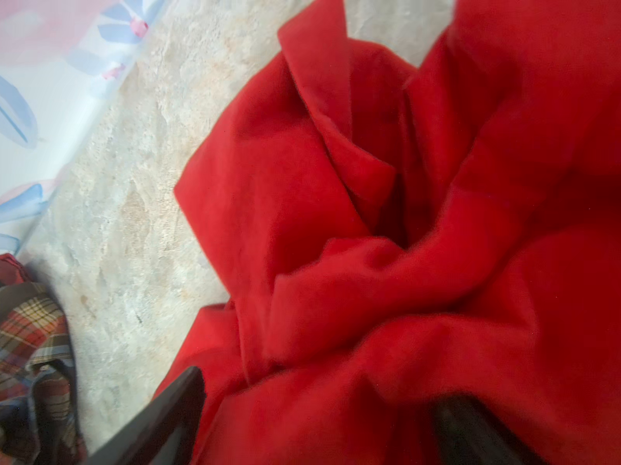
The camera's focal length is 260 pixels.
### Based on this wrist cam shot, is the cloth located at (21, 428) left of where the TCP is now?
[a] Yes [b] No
[a]

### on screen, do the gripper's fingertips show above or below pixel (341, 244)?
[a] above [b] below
[b]

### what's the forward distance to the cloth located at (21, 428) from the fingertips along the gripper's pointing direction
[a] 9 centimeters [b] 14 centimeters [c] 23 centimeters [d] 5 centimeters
[a]

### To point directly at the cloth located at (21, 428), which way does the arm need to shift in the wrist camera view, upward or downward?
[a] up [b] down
[b]

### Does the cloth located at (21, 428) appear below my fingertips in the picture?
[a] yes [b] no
[a]

